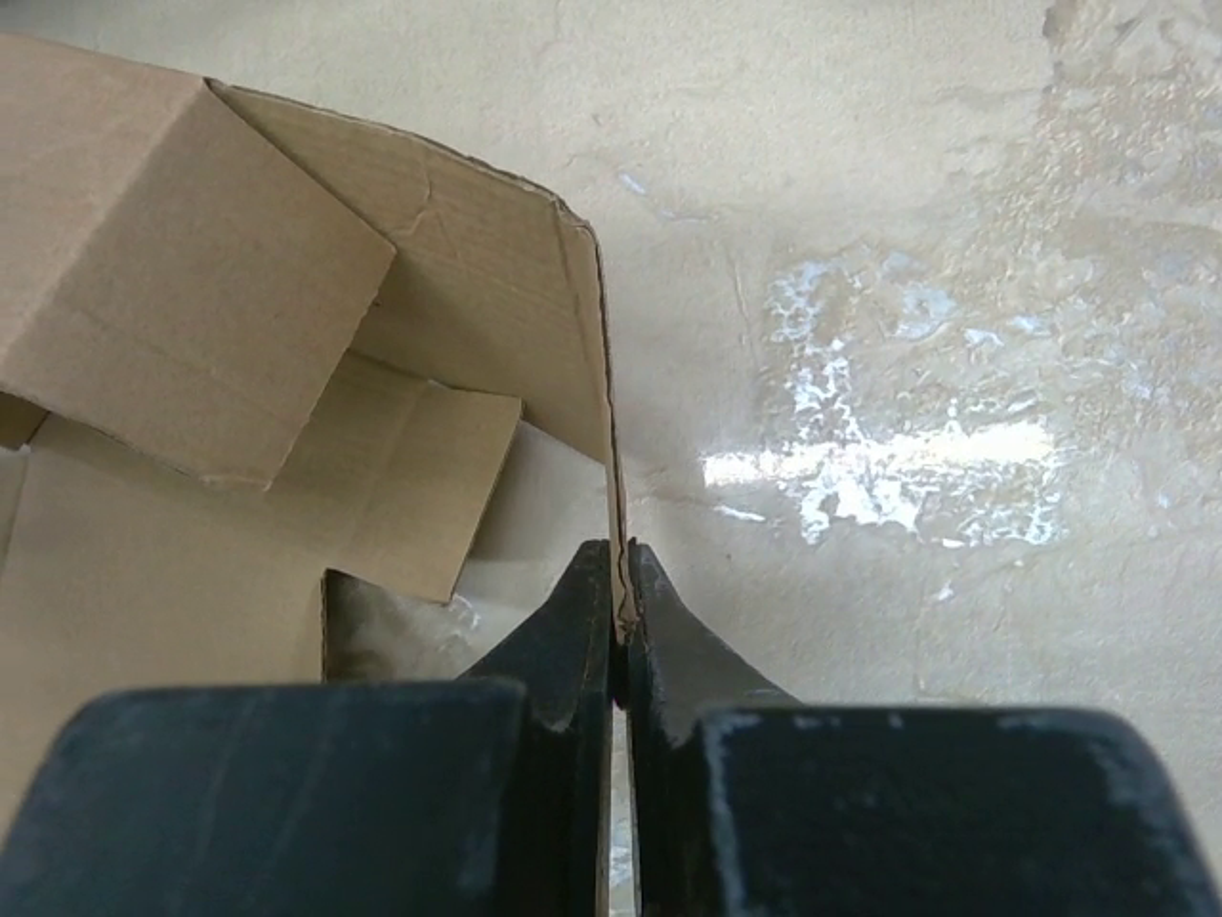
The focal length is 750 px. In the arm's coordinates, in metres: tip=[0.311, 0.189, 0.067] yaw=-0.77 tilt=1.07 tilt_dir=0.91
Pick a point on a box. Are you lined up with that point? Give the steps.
Box: at (287, 316)
Spot straight below the gripper: (659, 573)
Gap right in the picture ~ -0.049 m
Gap up in the picture ~ 0.039 m
Picture right, in the arm's axes = (cos(yaw), sin(yaw)) = (cos(-0.77), sin(-0.77)) = (0.718, -0.696)
Picture up, in the arm's axes = (-sin(yaw), cos(yaw)) = (0.696, 0.718)
Move = gap right * picture right + gap up * picture up = -0.049 * (0.718, -0.696) + 0.039 * (0.696, 0.718) = (-0.008, 0.062) m
Target = tip + move = (0.311, 0.189) + (-0.008, 0.062) = (0.303, 0.251) m
Length of the move = sqrt((-0.008)**2 + 0.062**2) = 0.063 m
Lined up (within 0.02 m)? 0.063 >= 0.02, so no
